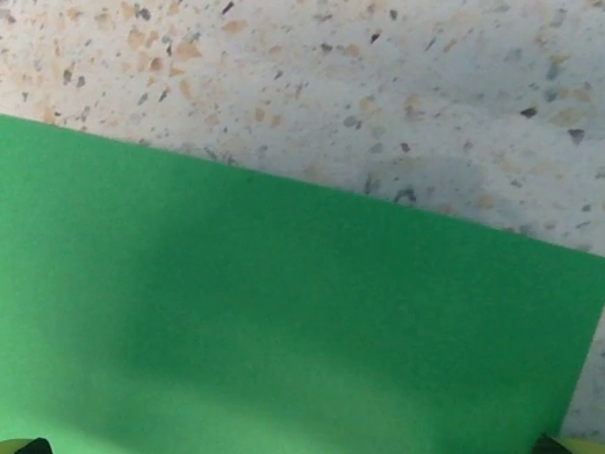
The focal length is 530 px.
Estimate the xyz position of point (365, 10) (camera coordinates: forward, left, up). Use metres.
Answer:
(0.096, -0.011, 0.038)

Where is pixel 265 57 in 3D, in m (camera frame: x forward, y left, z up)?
(0.099, 0.007, 0.031)

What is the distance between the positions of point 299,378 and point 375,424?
0.054 ft

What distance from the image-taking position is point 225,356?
101 mm

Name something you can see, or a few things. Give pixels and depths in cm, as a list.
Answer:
- sheet [226,344]: 10.1 cm

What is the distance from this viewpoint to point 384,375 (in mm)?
96

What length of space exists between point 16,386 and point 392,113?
0.312ft

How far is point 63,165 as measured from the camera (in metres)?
0.106

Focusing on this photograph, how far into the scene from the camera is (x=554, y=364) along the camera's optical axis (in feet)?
0.301

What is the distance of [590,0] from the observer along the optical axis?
9.0cm

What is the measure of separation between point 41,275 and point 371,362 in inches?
2.73

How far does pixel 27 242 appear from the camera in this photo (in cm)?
10.8

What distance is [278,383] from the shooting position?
0.100 metres

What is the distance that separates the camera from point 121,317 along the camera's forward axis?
10.5 cm
